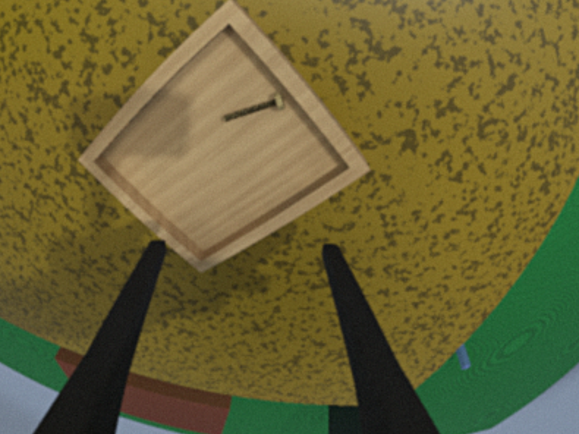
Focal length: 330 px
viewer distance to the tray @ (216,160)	0.136 m
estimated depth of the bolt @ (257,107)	0.117 m
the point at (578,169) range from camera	0.143 m
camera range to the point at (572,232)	1.440 m
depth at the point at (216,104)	0.121 m
